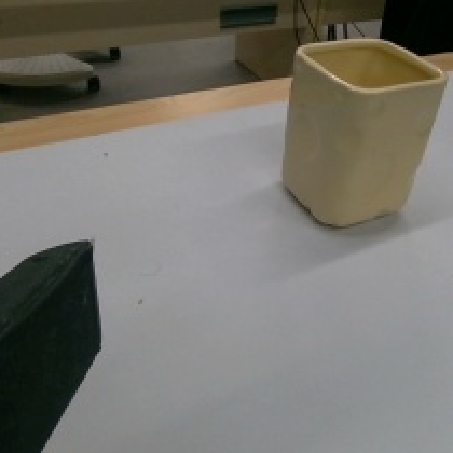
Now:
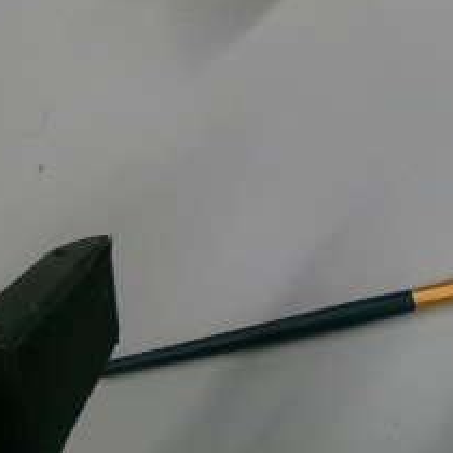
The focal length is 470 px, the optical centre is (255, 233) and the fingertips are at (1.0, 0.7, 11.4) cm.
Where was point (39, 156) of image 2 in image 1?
[143, 292]
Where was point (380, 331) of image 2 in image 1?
out of view
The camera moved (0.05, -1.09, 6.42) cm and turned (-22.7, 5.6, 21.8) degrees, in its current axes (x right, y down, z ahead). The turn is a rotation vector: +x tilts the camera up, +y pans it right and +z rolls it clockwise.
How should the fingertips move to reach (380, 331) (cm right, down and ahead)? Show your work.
In image 1: out of view, so can't triangulate
Depth ≈ 16.2 cm
Right of the camera = (x − centre x) × depth / focal length = (380 − 255) × 16.2 / 470 = 4.3 cm
Down from the camera = (y − centre y) × depth / focal length = (331 − 233) × 16.2 / 470 = 3.4 cm
Offset = (right, down, depth) − fingertips = (4.3, 3.4, 16.2) − (1.0, 0.7, 11.4) = (3.3, 2.7, 4.8) cm
Between the fingers? no
